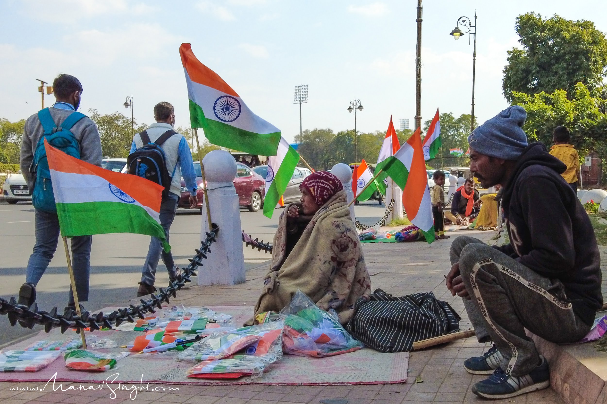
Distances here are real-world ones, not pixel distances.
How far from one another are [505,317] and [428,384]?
665mm

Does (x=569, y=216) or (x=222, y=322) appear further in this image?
(x=222, y=322)

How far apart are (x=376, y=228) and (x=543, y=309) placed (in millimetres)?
10538

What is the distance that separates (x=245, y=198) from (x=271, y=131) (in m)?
15.0

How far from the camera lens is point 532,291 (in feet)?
9.71

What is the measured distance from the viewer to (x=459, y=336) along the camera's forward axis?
13.9ft

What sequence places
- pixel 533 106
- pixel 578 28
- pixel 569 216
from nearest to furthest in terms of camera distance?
pixel 569 216 → pixel 533 106 → pixel 578 28

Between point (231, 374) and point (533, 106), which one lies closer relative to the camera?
point (231, 374)

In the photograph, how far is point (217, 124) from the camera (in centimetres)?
612

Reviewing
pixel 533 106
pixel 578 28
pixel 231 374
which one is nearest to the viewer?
pixel 231 374

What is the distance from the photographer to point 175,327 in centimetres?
468

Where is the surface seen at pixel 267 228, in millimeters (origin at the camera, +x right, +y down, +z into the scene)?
(-897, 650, 15727)

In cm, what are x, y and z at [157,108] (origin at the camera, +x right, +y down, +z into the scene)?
(-157, -101, 680)

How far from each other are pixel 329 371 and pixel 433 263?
5.24 meters

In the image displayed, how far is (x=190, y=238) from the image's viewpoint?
12.6 m

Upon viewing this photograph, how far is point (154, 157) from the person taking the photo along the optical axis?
20.6 feet

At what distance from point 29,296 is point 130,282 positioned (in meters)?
2.87

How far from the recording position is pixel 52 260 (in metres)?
9.39

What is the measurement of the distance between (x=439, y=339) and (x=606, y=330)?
47.0 inches

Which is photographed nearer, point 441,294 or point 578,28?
point 441,294

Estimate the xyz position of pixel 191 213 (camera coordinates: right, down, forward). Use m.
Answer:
(-3.54, 0.35, 19.98)

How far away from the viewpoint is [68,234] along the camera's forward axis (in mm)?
4211

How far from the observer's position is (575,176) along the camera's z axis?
33.6 ft
